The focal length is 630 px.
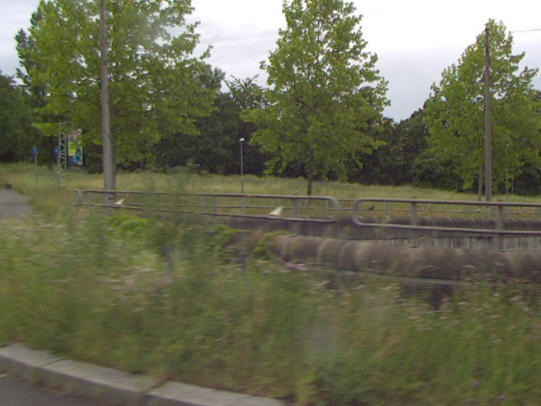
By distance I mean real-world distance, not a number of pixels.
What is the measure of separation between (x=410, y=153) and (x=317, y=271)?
218 feet

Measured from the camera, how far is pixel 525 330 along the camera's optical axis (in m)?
4.80

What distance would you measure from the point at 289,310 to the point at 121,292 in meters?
1.38

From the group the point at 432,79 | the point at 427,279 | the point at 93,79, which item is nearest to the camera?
the point at 427,279

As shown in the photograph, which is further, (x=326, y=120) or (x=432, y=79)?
(x=432, y=79)

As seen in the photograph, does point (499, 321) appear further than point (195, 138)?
No

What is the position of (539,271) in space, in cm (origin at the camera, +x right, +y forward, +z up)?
(241, 569, -59)

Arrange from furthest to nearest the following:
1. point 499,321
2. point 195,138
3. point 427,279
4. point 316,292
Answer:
1. point 195,138
2. point 427,279
3. point 316,292
4. point 499,321

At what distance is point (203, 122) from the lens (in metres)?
65.5

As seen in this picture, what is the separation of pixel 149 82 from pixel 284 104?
9.41 meters

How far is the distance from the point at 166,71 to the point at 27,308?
24178 mm

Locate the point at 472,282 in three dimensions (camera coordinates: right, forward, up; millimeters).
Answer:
(1633, 5142, -619)

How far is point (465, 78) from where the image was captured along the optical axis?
43.9 m

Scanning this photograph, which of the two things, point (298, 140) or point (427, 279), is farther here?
point (298, 140)

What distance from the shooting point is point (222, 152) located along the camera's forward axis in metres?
65.3

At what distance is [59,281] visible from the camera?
5544 millimetres

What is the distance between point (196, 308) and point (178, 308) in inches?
5.7

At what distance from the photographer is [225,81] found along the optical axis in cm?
7222

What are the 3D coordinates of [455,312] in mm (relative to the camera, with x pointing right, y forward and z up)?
(1407, 4825, -797)

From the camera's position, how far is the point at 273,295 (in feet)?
17.5

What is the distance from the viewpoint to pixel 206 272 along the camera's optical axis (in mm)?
5137

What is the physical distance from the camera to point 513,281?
218 inches

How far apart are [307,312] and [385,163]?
65.8m
